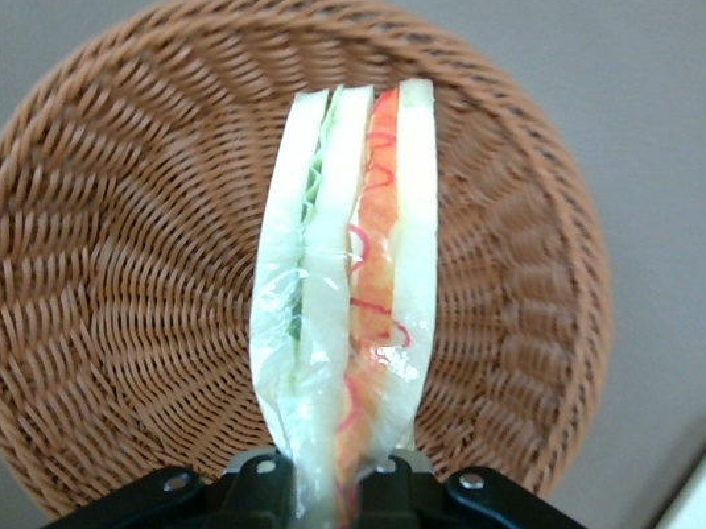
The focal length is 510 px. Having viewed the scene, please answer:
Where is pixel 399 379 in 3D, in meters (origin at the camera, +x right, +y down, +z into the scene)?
(0.012, 0.028, 0.126)

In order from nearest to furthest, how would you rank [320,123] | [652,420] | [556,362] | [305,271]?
[305,271]
[320,123]
[556,362]
[652,420]

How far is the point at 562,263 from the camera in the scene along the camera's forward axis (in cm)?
22.6

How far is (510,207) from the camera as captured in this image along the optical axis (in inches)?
9.48

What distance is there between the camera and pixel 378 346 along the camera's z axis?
5.04 inches

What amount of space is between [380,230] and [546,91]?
0.581 ft

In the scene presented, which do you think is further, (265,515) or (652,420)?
(652,420)

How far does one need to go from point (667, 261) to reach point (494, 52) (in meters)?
0.150

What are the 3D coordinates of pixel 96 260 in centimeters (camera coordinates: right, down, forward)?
(-13.3, -0.2, 27.3)

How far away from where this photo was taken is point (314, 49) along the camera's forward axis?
0.720 ft

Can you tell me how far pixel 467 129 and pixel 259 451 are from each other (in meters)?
0.165

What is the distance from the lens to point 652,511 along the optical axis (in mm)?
302

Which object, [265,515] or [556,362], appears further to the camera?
[556,362]

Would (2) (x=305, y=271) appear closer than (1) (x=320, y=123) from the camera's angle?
Yes

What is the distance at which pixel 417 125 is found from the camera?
0.150m

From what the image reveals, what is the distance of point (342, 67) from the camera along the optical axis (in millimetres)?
228

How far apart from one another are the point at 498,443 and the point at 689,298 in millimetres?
139

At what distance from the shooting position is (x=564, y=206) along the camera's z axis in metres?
0.212

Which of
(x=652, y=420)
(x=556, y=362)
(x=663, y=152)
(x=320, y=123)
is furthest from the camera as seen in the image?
(x=652, y=420)

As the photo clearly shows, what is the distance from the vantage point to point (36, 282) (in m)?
0.251

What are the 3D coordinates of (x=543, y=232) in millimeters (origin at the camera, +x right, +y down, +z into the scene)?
(87, -14, 230)

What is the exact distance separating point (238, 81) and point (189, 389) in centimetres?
16.3

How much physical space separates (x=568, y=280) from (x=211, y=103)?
18.7 centimetres
